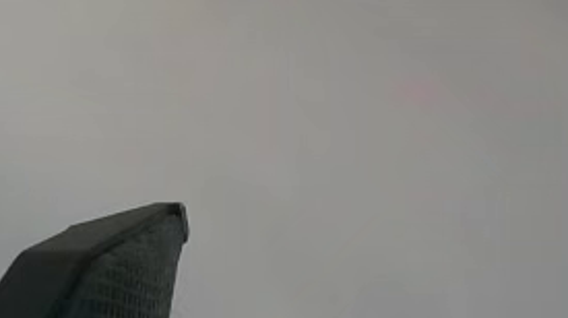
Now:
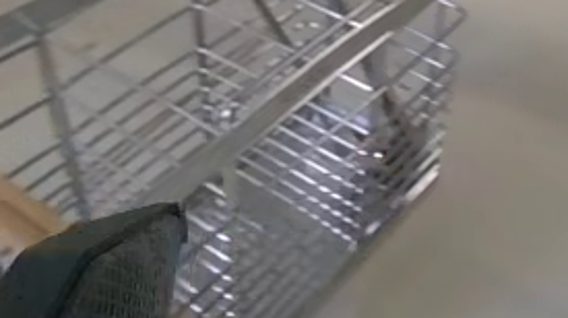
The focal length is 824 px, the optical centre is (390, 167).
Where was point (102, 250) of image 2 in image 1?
on the gripper
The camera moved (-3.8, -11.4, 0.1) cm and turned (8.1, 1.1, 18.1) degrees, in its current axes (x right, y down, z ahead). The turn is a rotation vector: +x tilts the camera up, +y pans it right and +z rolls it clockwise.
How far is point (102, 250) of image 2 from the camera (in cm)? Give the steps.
Match in image 1: it moves with the camera, so can't triangulate
Depth by eye ≈ 8.0 cm
